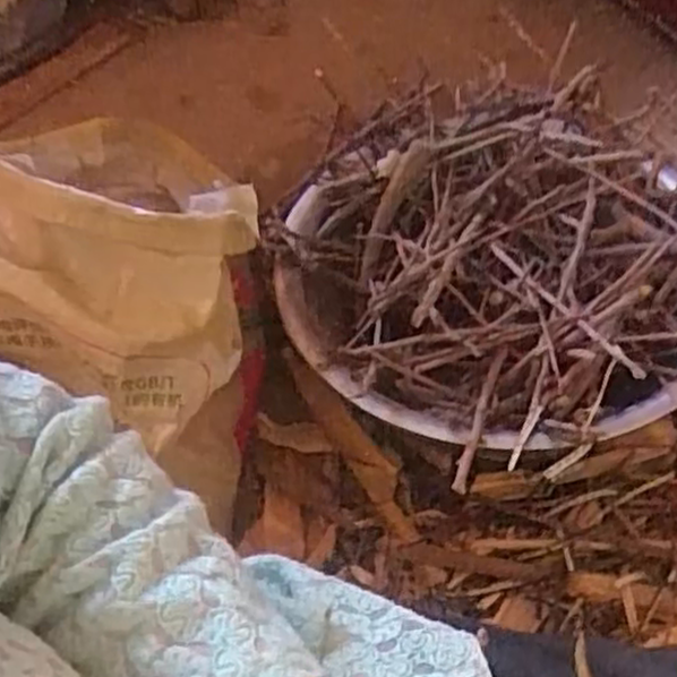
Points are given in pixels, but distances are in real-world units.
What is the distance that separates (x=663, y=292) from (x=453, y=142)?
22.2 centimetres

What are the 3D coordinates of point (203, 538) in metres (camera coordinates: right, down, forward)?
(-0.051, 0.079, 0.329)

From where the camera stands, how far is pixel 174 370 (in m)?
0.61

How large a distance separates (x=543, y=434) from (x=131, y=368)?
299mm

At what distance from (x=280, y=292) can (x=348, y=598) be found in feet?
1.28

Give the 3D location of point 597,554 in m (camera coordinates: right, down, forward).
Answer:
(0.219, 0.183, 0.678)

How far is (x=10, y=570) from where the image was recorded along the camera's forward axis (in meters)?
0.30

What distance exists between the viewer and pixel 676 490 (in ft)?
2.31

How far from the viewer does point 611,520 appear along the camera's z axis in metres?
0.69

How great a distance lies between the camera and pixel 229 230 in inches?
22.39

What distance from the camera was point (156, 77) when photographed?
1046 mm

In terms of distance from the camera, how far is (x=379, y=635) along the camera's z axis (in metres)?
0.36

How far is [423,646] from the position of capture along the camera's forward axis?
1.133 ft

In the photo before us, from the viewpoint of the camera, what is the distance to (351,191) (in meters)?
0.77

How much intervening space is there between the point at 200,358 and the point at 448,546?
280mm

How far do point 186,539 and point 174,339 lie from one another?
0.908 feet

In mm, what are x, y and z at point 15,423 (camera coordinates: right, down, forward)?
(-119, 34, 329)

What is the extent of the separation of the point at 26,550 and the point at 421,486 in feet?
1.56
